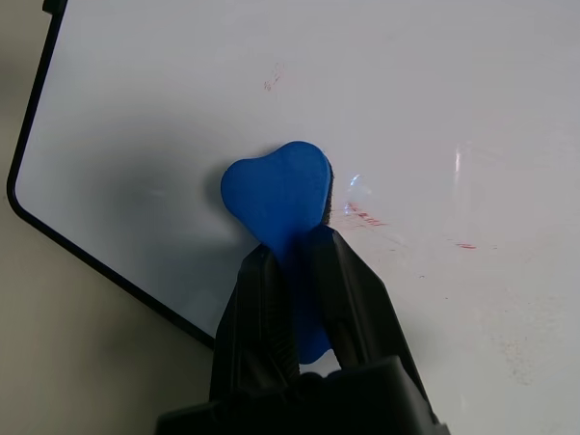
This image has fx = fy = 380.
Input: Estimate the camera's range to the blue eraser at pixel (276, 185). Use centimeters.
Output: 12.6 centimeters, roughly.
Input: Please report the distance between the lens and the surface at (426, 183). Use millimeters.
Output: Looks like 137 millimeters.
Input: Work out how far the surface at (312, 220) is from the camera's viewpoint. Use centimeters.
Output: Approximately 12.3 centimeters.
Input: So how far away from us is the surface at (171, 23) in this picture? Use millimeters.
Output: 160 millimeters, roughly.
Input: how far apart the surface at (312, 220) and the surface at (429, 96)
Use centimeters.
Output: Estimated: 6.4 centimeters.
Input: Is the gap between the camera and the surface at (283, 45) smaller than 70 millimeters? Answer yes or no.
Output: No.
